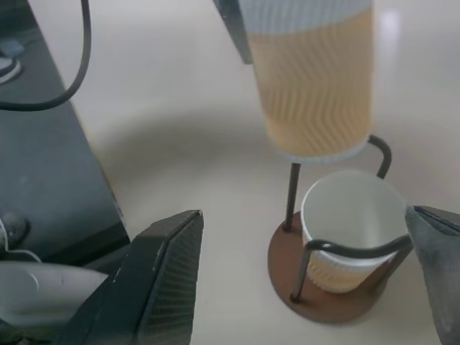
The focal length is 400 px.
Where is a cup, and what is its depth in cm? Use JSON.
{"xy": [307, 16], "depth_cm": 16.2}
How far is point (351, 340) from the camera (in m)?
0.310
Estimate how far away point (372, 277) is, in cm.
33.3
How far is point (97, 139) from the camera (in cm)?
40.6
